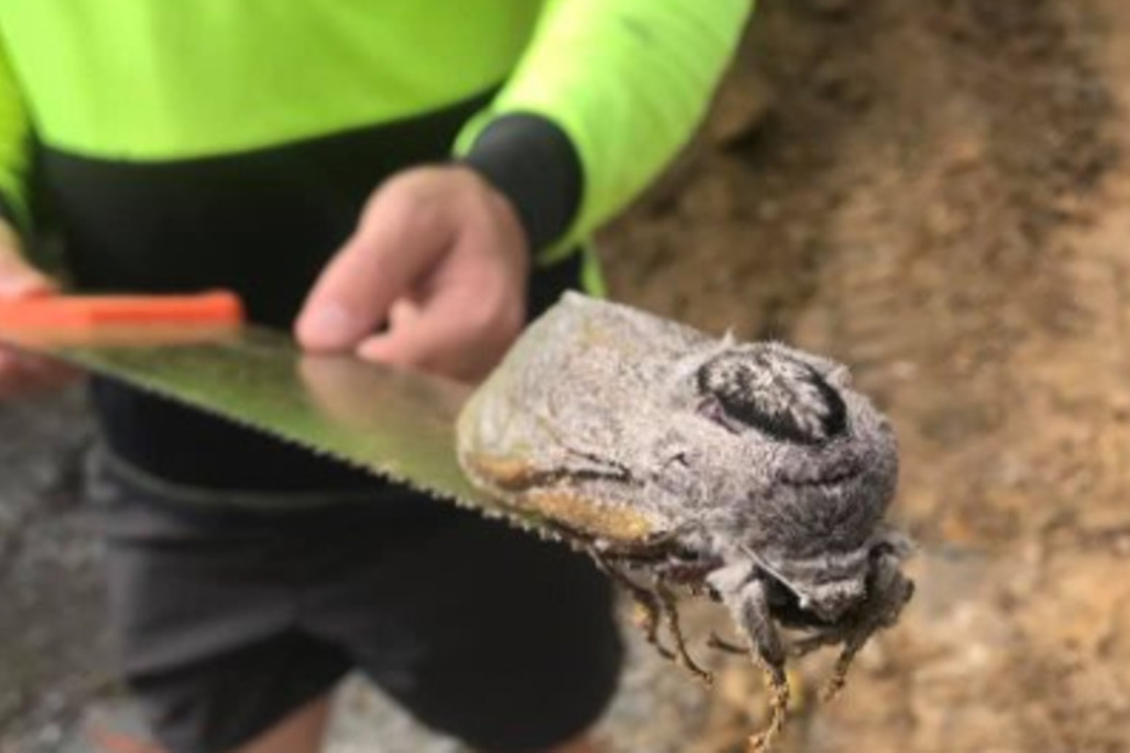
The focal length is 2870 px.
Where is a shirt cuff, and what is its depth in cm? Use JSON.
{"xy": [531, 172], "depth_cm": 156.5}
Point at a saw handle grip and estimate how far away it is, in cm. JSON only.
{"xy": [101, 310], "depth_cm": 158.1}
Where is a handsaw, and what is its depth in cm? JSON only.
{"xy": [255, 380], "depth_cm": 148.4}
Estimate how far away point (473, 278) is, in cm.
149.1
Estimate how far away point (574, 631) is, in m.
1.893
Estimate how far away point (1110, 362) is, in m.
2.251
